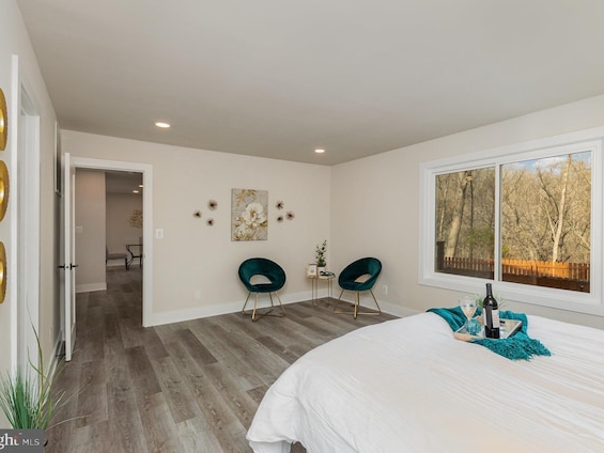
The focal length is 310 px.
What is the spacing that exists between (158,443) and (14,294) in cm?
117

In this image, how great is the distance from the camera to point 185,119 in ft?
10.8

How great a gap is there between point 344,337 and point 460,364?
57cm

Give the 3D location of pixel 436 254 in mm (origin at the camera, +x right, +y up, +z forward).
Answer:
(1821, -383, 4112)

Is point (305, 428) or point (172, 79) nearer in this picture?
point (305, 428)

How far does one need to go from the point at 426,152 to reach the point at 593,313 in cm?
243

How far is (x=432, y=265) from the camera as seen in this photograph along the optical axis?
410cm

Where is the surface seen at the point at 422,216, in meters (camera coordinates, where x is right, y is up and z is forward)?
(1.62, 0.13, 4.09)

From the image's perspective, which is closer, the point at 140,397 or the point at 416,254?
the point at 140,397

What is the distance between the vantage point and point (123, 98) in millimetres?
2777

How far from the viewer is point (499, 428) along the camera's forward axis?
0.88 meters

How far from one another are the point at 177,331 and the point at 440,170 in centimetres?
392

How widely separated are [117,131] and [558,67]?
432 cm

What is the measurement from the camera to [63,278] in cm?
325

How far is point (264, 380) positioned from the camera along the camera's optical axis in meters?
2.63

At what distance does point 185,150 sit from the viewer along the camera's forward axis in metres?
4.43

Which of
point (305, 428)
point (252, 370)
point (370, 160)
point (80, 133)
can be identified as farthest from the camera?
point (370, 160)

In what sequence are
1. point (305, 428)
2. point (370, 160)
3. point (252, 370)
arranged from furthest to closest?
point (370, 160), point (252, 370), point (305, 428)

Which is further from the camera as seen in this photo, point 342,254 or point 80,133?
point 342,254

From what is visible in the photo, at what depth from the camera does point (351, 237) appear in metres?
5.28

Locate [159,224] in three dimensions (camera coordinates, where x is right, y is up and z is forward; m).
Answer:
(-1.90, 0.02, 4.24)

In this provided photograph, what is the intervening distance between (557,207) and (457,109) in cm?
142

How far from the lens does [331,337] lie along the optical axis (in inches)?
143
